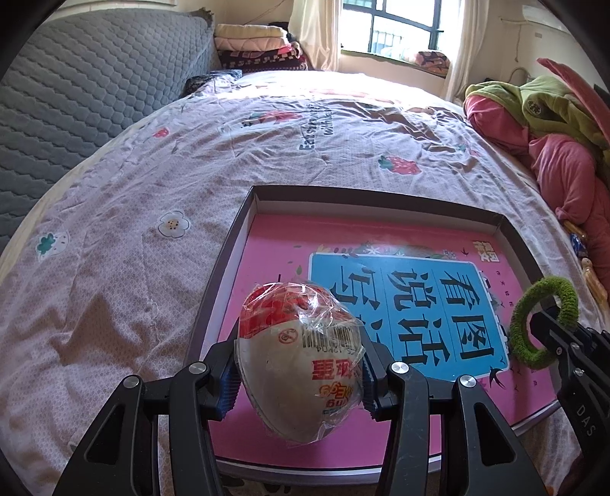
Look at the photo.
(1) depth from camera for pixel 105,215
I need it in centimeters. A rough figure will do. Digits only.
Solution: 22
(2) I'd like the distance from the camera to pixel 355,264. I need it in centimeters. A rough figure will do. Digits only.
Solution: 19
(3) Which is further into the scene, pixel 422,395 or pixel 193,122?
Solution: pixel 193,122
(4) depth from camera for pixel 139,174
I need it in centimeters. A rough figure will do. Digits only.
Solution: 28
